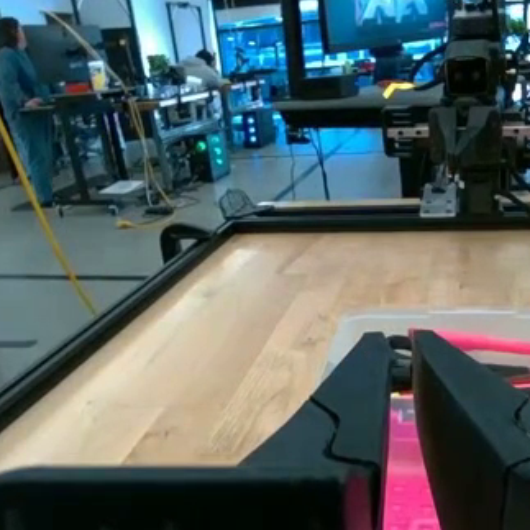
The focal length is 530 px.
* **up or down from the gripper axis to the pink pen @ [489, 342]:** down
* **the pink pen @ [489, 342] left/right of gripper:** right
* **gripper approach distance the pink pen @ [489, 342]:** 28.1 centimetres
